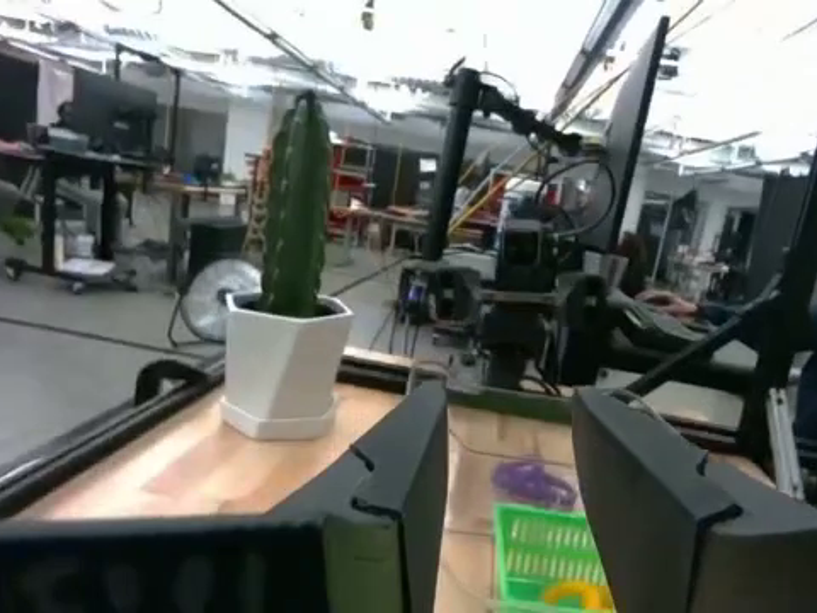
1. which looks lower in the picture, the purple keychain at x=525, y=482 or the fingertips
the purple keychain at x=525, y=482
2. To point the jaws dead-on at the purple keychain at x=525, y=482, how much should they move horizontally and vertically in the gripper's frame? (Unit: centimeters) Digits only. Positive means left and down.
-4.1, 26.2
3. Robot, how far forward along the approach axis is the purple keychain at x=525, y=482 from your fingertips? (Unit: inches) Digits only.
12.6
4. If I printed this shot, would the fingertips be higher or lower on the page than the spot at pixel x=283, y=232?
lower
